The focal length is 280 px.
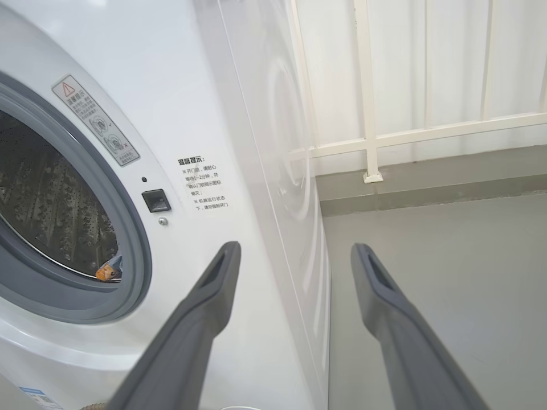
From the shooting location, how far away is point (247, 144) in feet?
0.742

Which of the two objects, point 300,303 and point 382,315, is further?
point 300,303

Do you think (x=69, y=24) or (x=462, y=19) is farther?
(x=462, y=19)

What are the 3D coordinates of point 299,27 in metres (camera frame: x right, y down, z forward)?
(0.078, -0.519, 0.801)

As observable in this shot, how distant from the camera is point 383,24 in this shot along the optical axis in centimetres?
77.4

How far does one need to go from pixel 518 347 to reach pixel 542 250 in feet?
1.009

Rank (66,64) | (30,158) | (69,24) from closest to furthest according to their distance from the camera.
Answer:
(69,24) → (66,64) → (30,158)

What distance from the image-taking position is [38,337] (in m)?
0.433

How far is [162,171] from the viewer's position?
24.4cm

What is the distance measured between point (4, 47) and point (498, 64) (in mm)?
1085

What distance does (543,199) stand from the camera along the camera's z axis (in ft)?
2.528

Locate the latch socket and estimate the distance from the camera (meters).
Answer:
[156, 200], 0.260 meters

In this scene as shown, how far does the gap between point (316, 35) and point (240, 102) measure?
743mm

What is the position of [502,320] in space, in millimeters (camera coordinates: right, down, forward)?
(449, 228, 508)

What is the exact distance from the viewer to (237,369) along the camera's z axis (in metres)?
0.339

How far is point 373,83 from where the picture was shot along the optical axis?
854 mm

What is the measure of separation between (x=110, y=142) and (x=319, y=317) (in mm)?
413

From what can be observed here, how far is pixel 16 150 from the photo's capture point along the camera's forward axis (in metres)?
0.515
